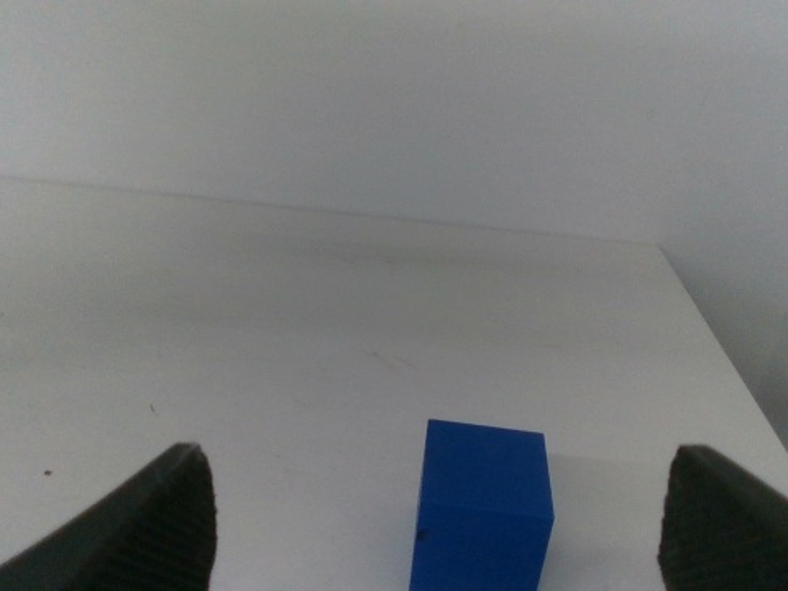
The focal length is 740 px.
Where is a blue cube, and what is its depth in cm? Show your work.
Location: (485, 503)
Opposite edges: (419, 504), (553, 519)
Apparent size = sqrt((553 - 419)^2 + (519 - 504)^2) = 135 px
True size: about 4.7 cm
Depth = focal length * true size / apparent size = 740 * 4.7 / 135 = 25.8 cm
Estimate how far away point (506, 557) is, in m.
0.271
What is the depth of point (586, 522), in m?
0.332
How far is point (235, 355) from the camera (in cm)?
43.3
